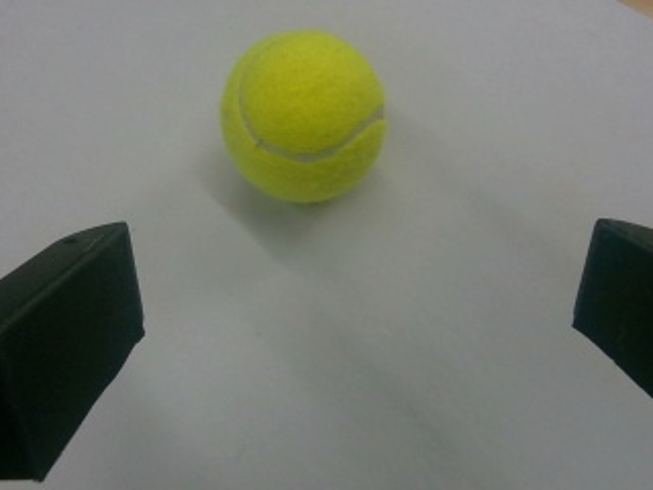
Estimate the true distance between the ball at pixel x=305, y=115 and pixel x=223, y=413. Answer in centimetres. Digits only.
10.9
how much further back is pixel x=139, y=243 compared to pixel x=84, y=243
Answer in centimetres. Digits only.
11.0
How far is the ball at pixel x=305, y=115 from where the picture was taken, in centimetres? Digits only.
14.9
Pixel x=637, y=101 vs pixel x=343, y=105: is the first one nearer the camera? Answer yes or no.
no
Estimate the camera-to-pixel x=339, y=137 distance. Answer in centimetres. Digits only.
15.4
